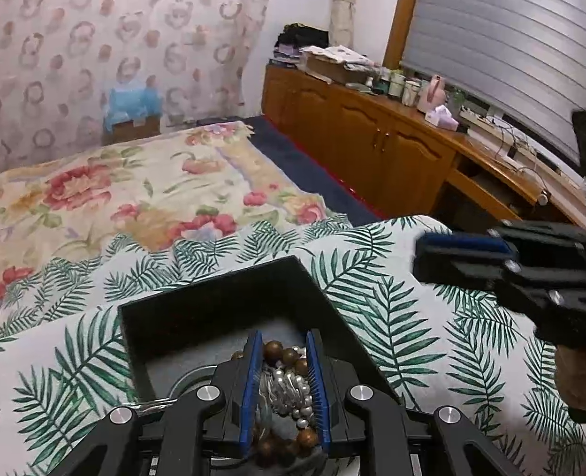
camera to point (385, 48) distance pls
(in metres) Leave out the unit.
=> 1.5
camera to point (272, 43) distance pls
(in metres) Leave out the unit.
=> 1.8
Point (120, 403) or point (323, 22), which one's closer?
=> point (120, 403)
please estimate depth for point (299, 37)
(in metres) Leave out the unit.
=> 1.6
